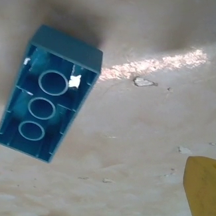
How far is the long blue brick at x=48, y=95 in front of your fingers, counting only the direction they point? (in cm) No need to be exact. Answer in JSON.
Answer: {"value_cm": 3}
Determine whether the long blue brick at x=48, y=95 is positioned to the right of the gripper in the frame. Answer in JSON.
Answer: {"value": false}
